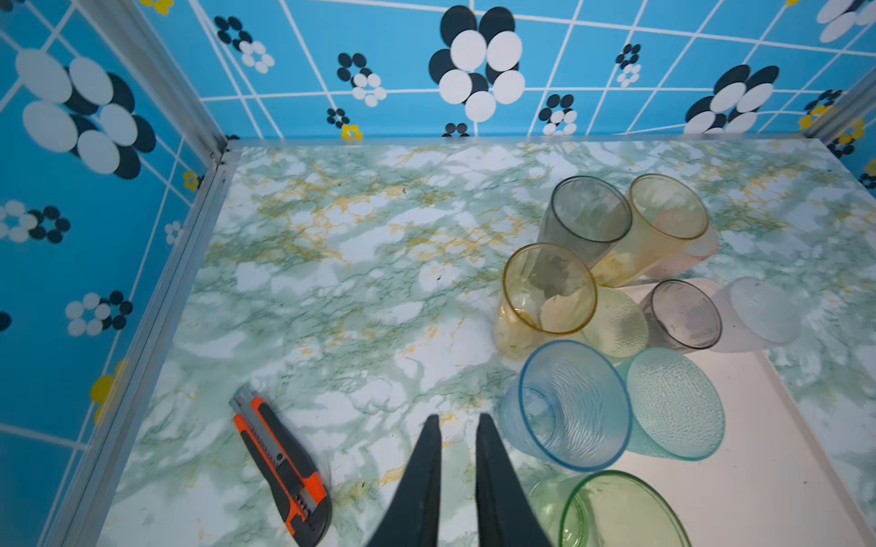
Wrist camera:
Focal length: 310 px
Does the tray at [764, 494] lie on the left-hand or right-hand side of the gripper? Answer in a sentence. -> To bring the tool in line with the tray at [764, 494], nudge it right.
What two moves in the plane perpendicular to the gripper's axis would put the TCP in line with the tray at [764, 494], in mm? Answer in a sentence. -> The in-plane displacement from the gripper axis to the tray at [764, 494] amounts to 318 mm to the right and 264 mm down.
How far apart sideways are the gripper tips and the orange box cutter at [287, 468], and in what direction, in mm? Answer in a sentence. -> For the fingers to line up with the orange box cutter at [287, 468], the hand should shift 161 mm to the left.
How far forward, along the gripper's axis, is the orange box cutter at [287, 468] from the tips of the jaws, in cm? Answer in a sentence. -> Only counting the approach direction, the orange box cutter at [287, 468] is forward of the fingertip plane by 11.8 cm.
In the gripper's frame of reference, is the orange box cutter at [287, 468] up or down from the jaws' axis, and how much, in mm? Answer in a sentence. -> In the gripper frame, the vertical correction needed to align with the orange box cutter at [287, 468] is 218 mm down.
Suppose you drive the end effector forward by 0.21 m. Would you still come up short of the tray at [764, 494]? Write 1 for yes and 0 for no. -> 0
